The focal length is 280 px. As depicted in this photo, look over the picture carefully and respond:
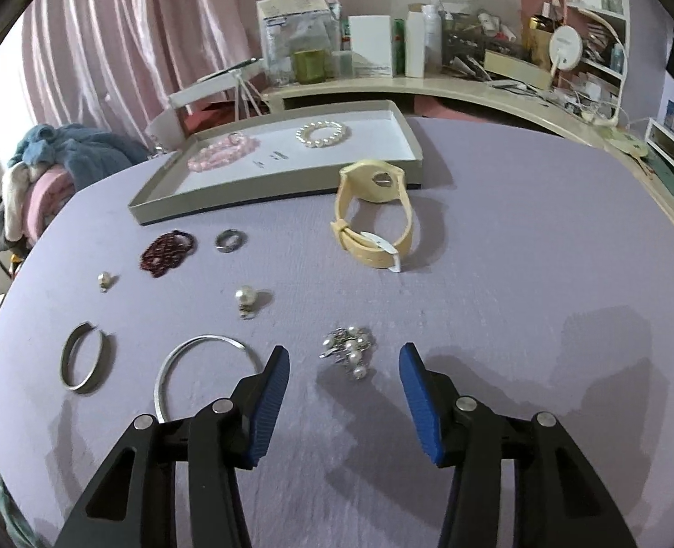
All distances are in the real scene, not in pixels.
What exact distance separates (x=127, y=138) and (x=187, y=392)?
1.310 m

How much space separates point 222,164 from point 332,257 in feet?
0.725

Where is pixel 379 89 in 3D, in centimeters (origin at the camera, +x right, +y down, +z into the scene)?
(9.6, -43.5, 55.3)

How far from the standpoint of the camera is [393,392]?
12.4cm

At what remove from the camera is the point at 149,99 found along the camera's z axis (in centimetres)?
77.7

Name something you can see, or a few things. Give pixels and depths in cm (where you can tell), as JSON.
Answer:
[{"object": "ring", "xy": [230, 240]}, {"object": "white pearl bracelet", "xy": [322, 134]}, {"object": "beige watch", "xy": [373, 213], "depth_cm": 20.9}, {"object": "pink bead bracelet", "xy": [223, 153]}, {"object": "grey tray", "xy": [273, 197], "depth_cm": 24.1}, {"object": "dark red bead bracelet", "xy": [166, 251]}]

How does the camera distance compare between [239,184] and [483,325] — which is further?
[239,184]

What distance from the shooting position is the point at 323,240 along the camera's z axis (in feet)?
0.641

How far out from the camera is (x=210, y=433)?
0.062 meters

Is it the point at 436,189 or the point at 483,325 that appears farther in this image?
the point at 436,189

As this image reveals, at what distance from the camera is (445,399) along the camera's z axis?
0.078m

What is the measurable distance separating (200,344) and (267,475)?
0.087 m

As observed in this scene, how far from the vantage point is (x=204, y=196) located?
0.228m

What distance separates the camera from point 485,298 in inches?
5.88

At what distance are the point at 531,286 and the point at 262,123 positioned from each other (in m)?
0.379

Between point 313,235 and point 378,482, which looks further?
point 313,235

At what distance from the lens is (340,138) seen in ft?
1.007

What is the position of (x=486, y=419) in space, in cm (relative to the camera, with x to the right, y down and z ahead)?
(4.3, 4.2, 6.4)
